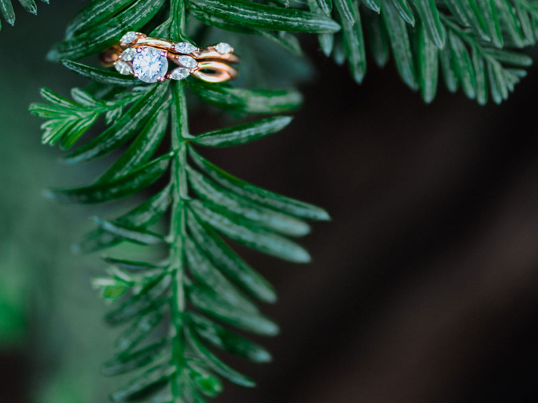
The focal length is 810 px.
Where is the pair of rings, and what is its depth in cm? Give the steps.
Pixel: (169, 51)
Edge pixels: (102, 54), (238, 60)
Size in pixels = sqrt((238 - 102)^2 + (60 - 54)^2) = 136 px
Actual size: about 2.0 cm
Depth = focal length * actual size / size in pixels = 810 * 2.0 / 136 = 11.9 cm
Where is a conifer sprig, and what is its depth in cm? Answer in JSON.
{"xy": [180, 207], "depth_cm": 11.7}
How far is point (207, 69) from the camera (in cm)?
12.4
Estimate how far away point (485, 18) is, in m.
0.12
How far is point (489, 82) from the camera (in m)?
0.14
